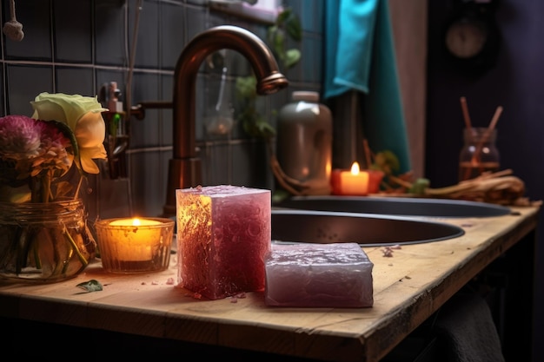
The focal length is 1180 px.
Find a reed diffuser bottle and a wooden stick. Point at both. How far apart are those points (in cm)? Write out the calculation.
Reed diffuser bottle: pixel (478, 153), depth ≈ 191.0 cm
Wooden stick: pixel (485, 136), depth ≈ 190.9 cm
Difference across the image ≈ 2.9 cm
Depth difference = 191.0 − 190.9 = 0.1 cm
Distance = √(difference across the image² + depth difference²) = √(2.9² + 0.1²) = 2.9 cm
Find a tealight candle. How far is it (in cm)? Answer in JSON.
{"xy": [135, 244], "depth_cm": 122.3}
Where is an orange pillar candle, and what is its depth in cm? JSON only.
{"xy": [350, 181], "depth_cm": 178.2}
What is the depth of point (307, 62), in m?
1.897
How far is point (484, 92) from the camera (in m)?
2.304
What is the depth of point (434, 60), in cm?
235.9
